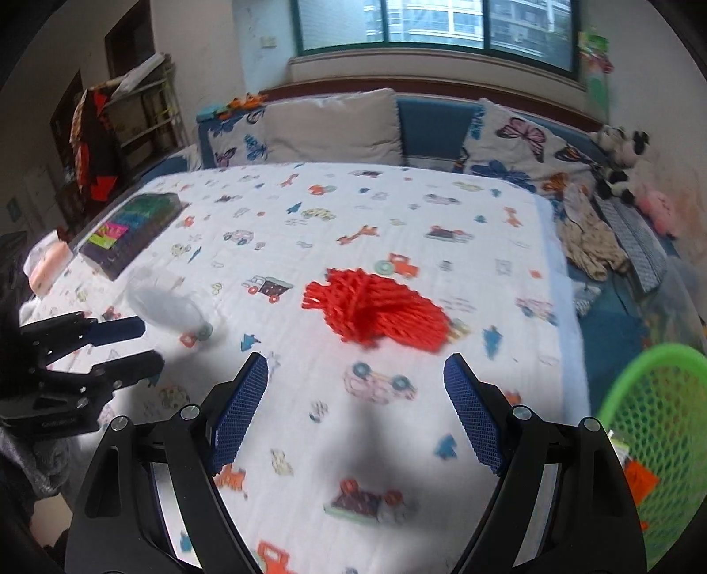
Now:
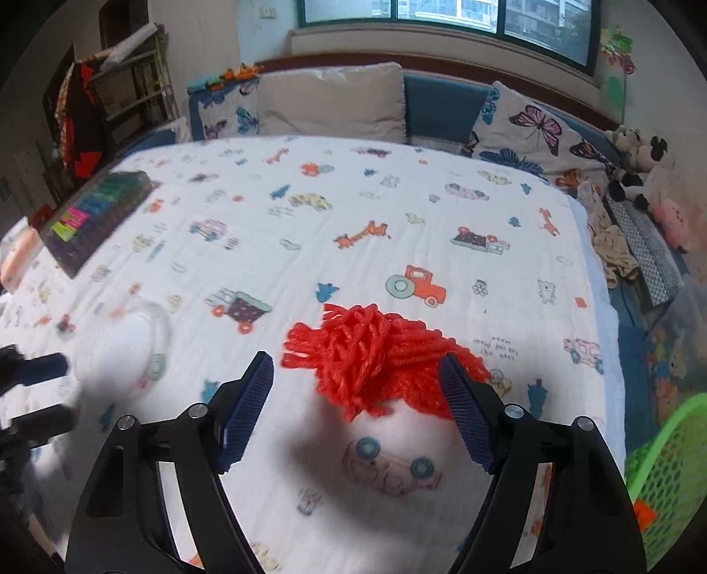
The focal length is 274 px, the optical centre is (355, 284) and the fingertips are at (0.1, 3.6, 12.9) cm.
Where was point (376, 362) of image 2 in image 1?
[362, 298]
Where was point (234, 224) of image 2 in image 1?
[259, 232]
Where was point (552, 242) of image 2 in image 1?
[513, 231]
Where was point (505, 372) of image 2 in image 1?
[464, 321]
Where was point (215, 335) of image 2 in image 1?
[251, 305]
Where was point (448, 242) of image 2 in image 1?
[423, 236]
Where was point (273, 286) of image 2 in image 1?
[293, 272]
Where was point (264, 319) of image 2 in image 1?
[288, 292]
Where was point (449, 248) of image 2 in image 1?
[423, 240]
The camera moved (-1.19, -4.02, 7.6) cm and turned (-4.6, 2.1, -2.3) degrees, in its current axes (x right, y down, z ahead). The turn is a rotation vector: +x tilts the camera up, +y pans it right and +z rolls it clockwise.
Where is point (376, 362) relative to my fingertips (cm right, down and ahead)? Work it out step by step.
Same point in image 1: (362, 298)
Lens distortion: small
Without the rotation = (362, 298) rotated by (4.6, -2.1, 2.3) degrees = (352, 276)
Parallax in y = 276 − 362 = -86 px
Pixels from centre = 276 − 284 = -8 px
Depth = (focal length × move down − pixels from centre × move ahead) ÷ parallax = (274 × (-4.02) − (-8) × 7.6) ÷ (-86) = (-1101.48 − (-60.8)) ÷ (-86) = -1040.68 ÷ (-86) = 12.1 cm
Right of the camera = (x − centre x) × depth ÷ focal length = (376 − 355) × 12.1 ÷ 274 = 0.9 cm
Down from the camera = (y − centre y) × depth ÷ focal length = (362 − 284) × 12.1 ÷ 274 = 3.4 cm
Offset = (right, down, depth) − fingertips = (0.9, 3.4, 12.1) − (0.1, 3.6, 12.9) = (0.8, -0.2, -0.8) cm
Is that point where the fingertips would close? yes
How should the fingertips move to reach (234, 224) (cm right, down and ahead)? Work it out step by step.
Same point in image 1: (259, 232)
Lens distortion: small
Without the rotation = (259, 232) rotated by (4.6, -2.1, 2.3) degrees = (248, 204)
Parallax in y = 204 − 224 = -20 px
Pixels from centre = 204 − 284 = -80 px
Depth = (focal length × move down − pixels from centre × move ahead) ÷ parallax = (274 × (-4.02) − (-80) × 7.6) ÷ (-20) = (-1101.48 − (-608)) ÷ (-20) = -493.48 ÷ (-20) = 24.7 cm
Right of the camera ≈ -11.9 cm
Down from the camera ≈ -5.9 cm
Offset = (right, down, depth) − fingertips = (-11.9, -5.9, 24.7) − (0.1, 3.6, 12.9) = (-12.0, -9.5, 11.8) cm
Is that point where the fingertips would close? no
